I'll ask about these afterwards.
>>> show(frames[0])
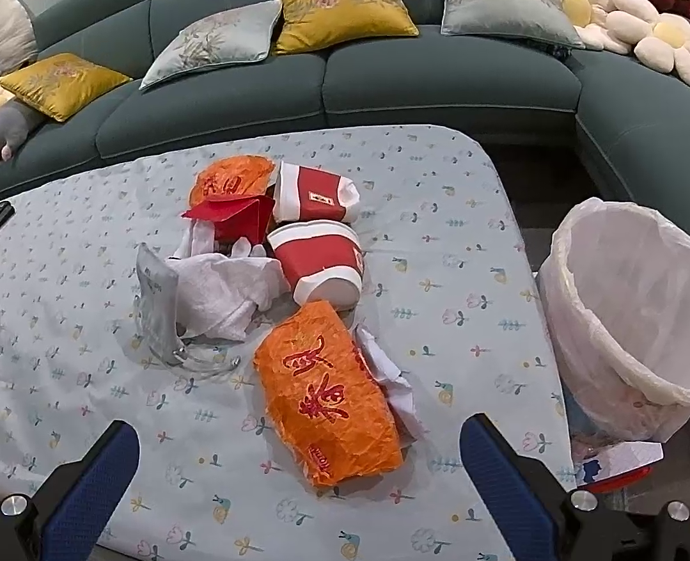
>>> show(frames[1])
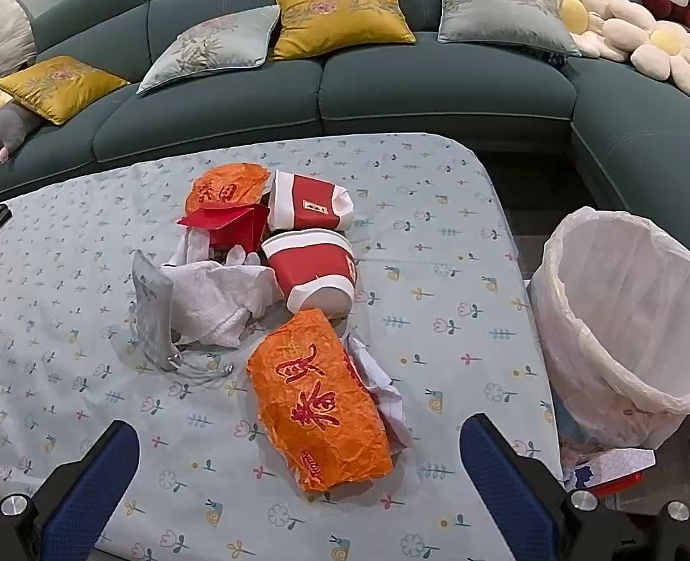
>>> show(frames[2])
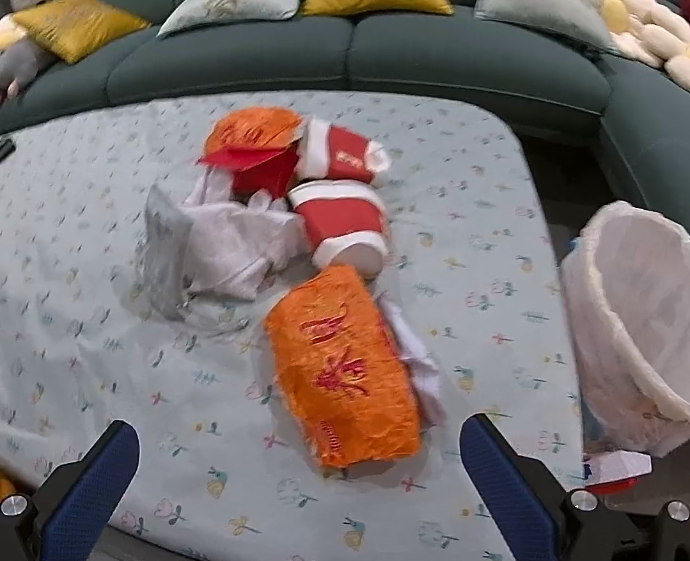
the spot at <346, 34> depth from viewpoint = 895 millimetres.
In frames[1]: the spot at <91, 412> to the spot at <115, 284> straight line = 176 millimetres.
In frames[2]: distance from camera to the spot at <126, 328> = 307 millimetres.
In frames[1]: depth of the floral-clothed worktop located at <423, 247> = 413 millimetres.
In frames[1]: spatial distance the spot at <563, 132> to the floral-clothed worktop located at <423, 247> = 814 millimetres.
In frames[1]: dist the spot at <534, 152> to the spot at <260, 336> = 1018 millimetres.
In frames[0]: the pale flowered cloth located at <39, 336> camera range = 373 millimetres.
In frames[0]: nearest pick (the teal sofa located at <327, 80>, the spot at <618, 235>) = The spot at <618, 235>.
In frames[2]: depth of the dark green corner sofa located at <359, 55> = 859 millimetres.
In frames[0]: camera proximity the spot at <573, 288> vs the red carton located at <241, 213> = The spot at <573, 288>.
